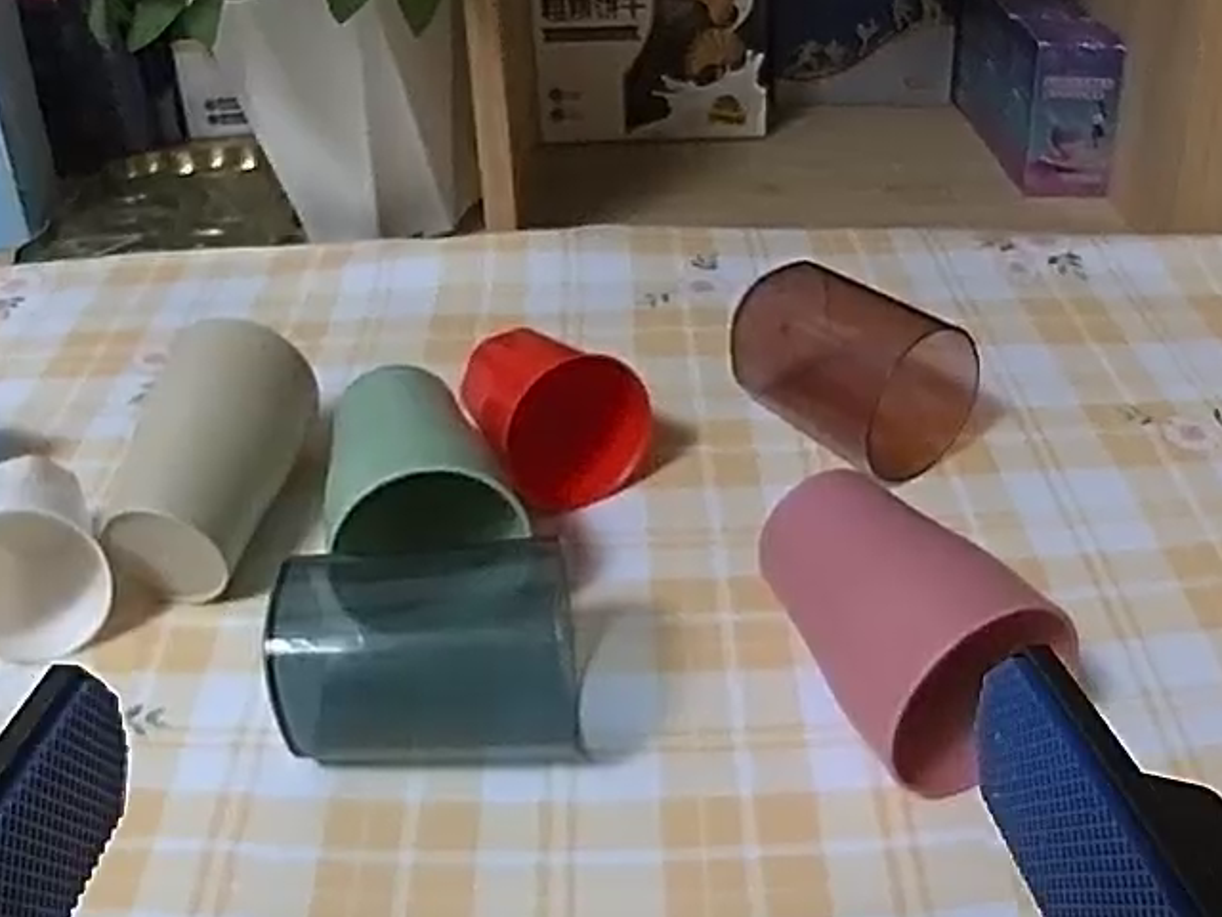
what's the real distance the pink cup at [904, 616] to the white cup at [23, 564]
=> About 31.1 cm
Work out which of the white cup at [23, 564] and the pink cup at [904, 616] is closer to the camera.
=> The pink cup
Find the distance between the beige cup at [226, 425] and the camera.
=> About 45.2 cm
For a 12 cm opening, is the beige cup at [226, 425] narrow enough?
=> Yes
